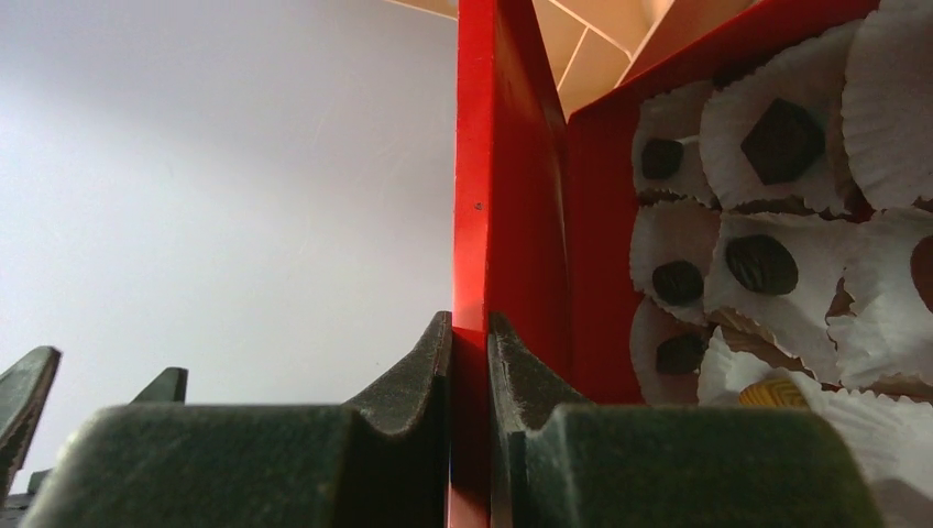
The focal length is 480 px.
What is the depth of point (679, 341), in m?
0.293
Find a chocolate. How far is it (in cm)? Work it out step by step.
Position in the image: (786, 140)
Edge pixels: (755, 170), (809, 115)
Size in the image = √((809 − 755)² + (170 − 115)²) = 77 px
Actual size ≈ 3.1 cm
Distance from the camera = focal length × actual size ÷ size in the image = 480 × 3.1 ÷ 77 = 19.3 cm
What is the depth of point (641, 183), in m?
0.320
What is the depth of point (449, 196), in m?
0.579
